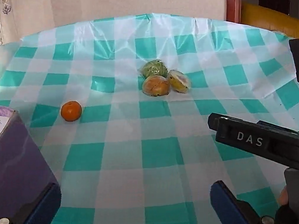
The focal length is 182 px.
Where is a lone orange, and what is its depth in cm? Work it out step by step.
Pixel: (71, 110)
Endpoints: (67, 101), (74, 121)
Size in the image = √((74 − 67)² + (121 − 101)²) = 21 px
Actual size ≈ 3.9 cm
Depth = focal length × actual size / size in the image = 182 × 3.9 / 21 = 33.8 cm
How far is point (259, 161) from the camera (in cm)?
22.2
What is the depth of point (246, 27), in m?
0.388
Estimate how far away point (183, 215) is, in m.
0.179
